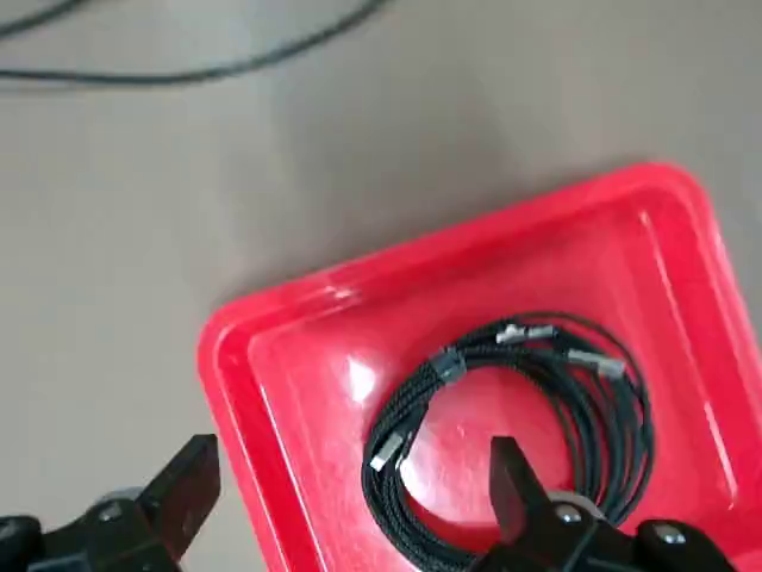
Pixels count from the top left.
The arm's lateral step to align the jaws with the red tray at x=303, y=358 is 5.2 cm to the left.
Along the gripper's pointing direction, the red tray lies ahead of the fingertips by 17.1 cm.
